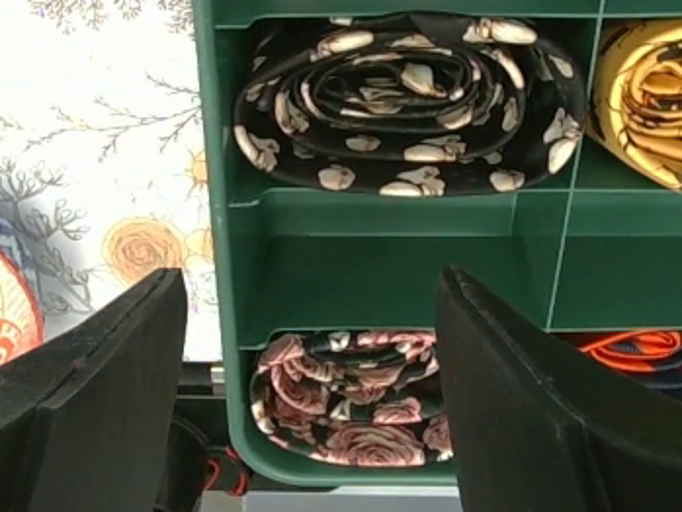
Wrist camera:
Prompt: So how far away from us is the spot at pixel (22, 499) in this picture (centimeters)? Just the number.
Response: 6.9

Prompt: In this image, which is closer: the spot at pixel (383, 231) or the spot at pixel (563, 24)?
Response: spot at pixel (563, 24)

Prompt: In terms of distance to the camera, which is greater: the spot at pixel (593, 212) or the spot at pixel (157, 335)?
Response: spot at pixel (593, 212)

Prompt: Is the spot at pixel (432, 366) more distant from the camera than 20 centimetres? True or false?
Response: true

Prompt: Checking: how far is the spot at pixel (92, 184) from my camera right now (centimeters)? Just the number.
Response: 33.0

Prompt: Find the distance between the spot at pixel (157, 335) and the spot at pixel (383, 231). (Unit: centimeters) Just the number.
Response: 22.6

